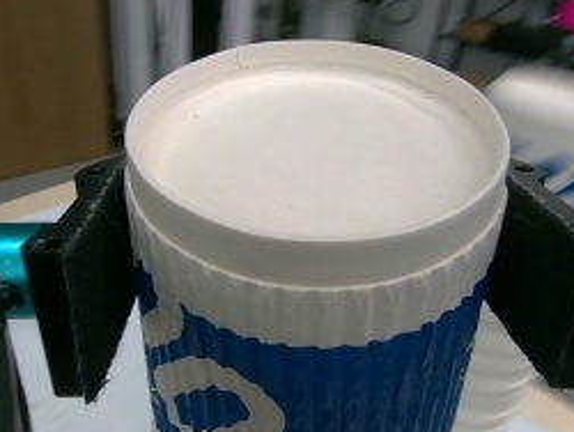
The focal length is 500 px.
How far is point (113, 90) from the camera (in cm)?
221.8
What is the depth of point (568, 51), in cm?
278.0
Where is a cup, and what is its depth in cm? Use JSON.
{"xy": [317, 320], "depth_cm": 6.8}
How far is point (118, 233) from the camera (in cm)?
8.9
